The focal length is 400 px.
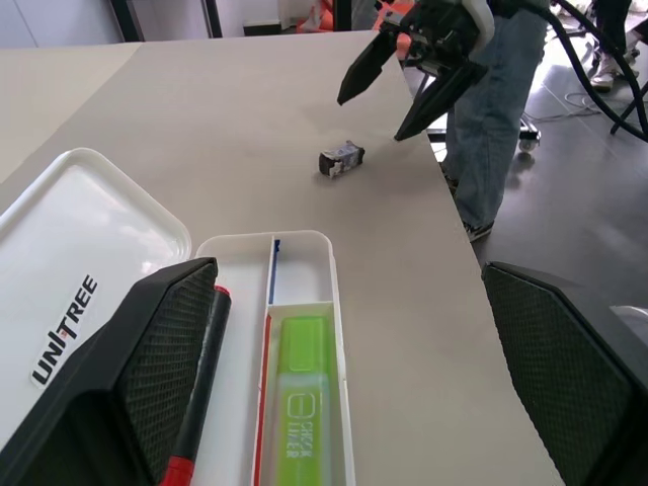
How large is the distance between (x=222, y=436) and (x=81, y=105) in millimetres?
510

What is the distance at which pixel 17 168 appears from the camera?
1.337ft

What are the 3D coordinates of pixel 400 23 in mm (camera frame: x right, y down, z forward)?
(62, -179, 319)

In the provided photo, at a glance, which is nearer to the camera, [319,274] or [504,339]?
[504,339]

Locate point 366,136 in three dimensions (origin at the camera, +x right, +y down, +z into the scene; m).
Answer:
(0.044, -0.114, 0.417)

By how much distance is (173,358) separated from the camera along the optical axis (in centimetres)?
7.3

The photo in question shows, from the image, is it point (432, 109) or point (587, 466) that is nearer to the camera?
point (587, 466)

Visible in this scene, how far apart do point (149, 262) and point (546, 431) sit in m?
0.215

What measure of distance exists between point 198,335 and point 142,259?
16.2 centimetres

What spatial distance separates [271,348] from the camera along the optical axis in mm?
228

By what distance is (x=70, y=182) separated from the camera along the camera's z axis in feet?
0.672

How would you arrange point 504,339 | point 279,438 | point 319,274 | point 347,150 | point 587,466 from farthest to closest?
point 347,150 > point 319,274 > point 279,438 > point 504,339 > point 587,466

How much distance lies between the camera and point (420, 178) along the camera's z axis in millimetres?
358

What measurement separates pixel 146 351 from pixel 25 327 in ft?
0.462

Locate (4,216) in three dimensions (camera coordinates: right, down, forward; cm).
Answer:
(-13.6, -1.2, 16.8)

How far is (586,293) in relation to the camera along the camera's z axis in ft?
0.237

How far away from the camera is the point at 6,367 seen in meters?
0.156

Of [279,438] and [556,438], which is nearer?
[556,438]

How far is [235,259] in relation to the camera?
0.285 m

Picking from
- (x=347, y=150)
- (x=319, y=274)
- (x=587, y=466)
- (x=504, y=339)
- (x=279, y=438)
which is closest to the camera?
(x=587, y=466)

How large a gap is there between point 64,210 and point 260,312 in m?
0.121

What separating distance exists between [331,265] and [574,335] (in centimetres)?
20.7

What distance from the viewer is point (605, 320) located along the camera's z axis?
6.6 cm
